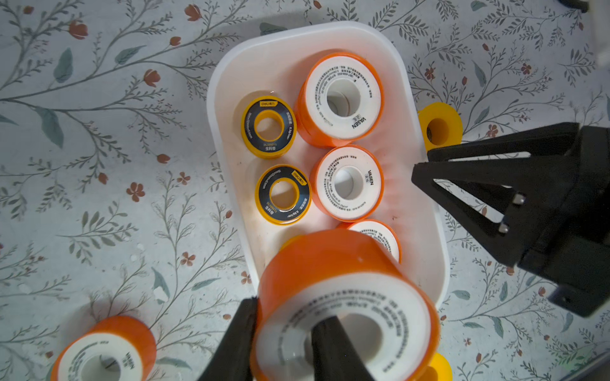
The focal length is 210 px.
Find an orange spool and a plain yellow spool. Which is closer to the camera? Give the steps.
Orange spool: pixel (335, 122), depth ≈ 18.3 cm
Plain yellow spool: pixel (439, 116), depth ≈ 23.3 cm
Comparison: 18.3 < 23.3
Closer to the camera: orange spool
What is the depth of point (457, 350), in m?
0.260
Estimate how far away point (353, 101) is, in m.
0.193
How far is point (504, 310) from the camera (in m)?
0.270
